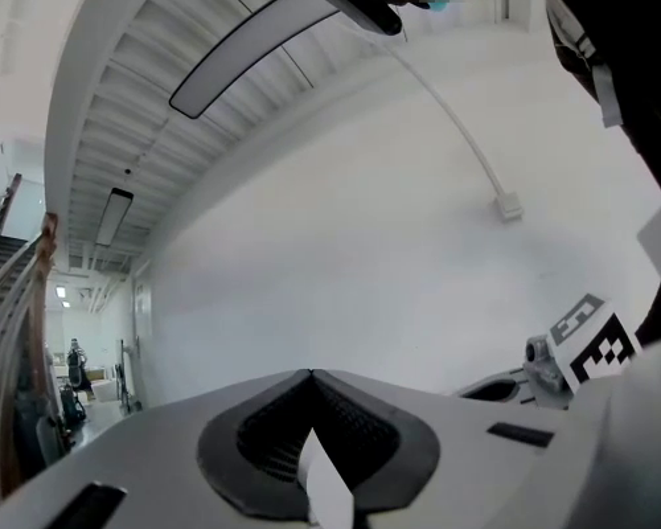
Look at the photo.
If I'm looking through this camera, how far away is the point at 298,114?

~1089mm

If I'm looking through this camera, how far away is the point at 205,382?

~1133mm

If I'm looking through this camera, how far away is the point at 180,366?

~1313mm

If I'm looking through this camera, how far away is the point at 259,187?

~1125mm

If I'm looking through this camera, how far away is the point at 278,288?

~950mm

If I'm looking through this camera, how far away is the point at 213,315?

~1159mm

